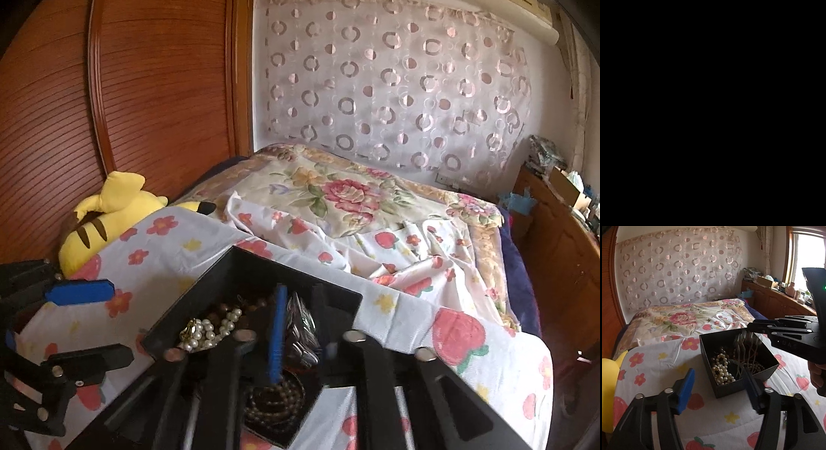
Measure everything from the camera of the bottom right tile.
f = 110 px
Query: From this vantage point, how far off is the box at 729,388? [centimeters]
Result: 15.3
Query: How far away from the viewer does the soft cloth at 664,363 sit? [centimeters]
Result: 23.3
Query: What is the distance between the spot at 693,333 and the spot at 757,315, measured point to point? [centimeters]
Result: 73.3
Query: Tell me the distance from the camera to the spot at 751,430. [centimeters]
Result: 12.0
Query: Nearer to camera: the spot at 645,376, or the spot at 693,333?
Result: spot at 645,376
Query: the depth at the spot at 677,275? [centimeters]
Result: 152.4
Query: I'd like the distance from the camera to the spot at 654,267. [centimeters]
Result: 127.8
